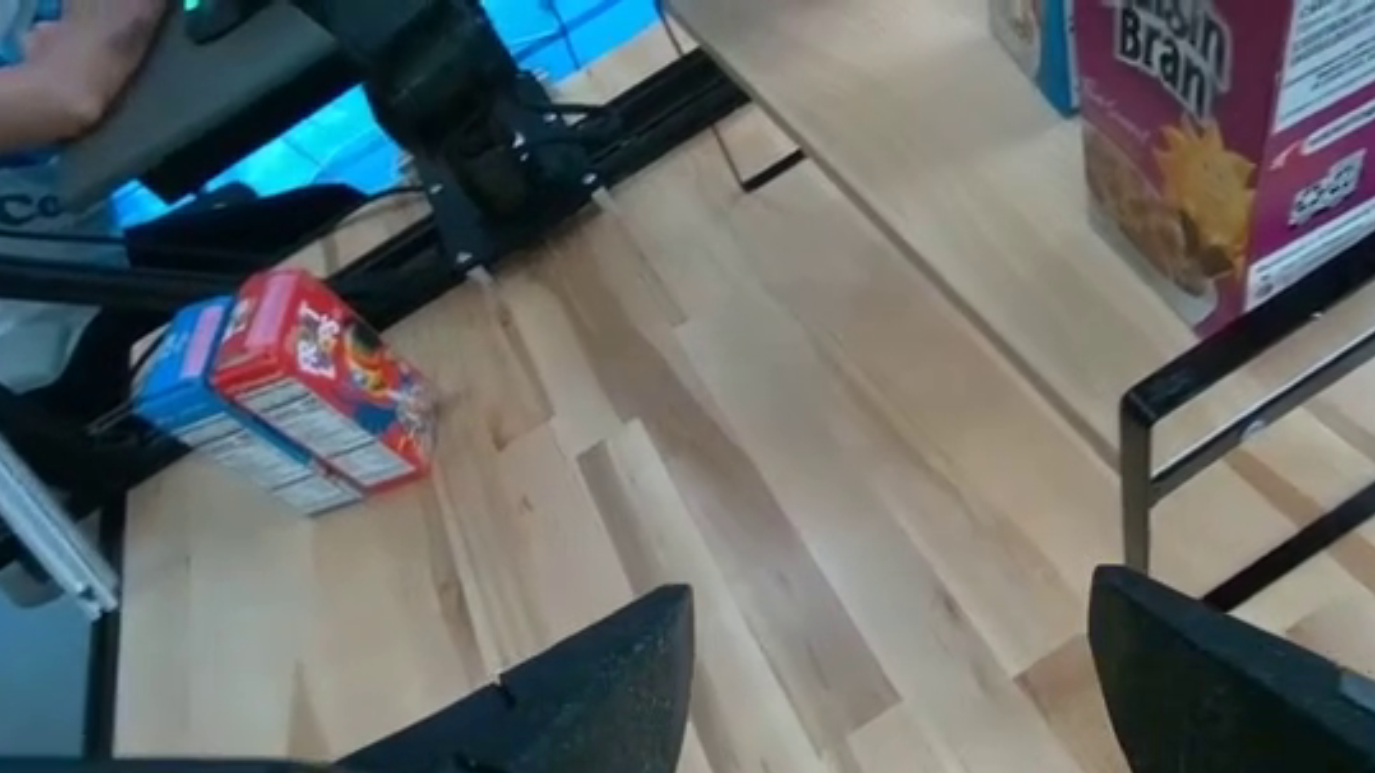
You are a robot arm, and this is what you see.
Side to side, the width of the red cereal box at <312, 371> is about 82 millimeters.
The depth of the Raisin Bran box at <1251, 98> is 159 millimeters.
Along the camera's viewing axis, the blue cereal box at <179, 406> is 439 millimeters out.
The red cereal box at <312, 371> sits 452 millimeters from the camera.
